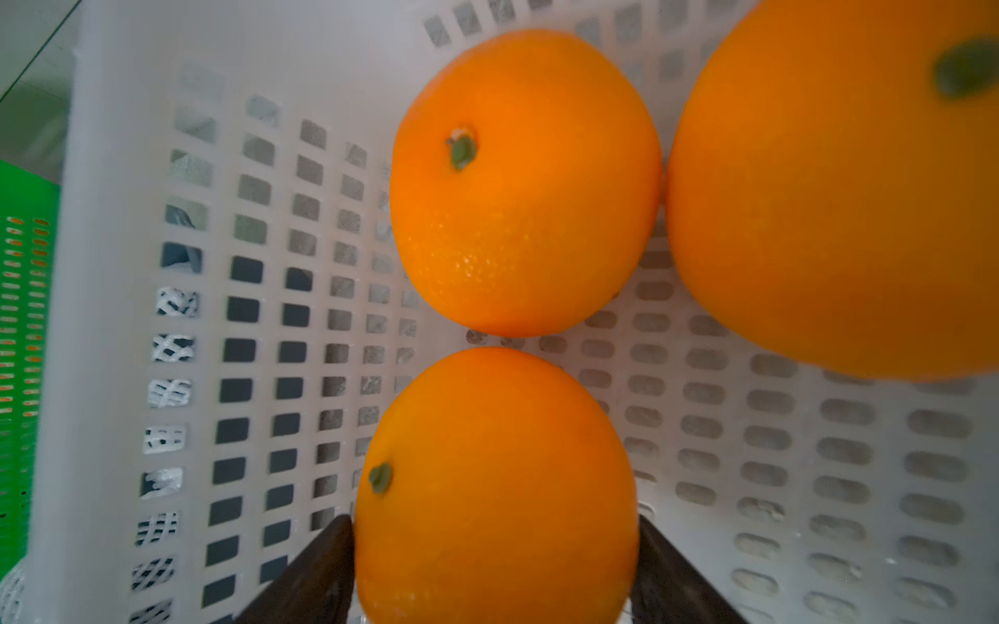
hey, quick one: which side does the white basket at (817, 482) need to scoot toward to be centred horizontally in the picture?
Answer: left
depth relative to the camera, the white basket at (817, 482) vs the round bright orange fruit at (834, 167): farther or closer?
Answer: farther
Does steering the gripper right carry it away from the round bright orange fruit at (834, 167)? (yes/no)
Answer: no
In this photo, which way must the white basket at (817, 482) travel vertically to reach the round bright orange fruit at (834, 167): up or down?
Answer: up
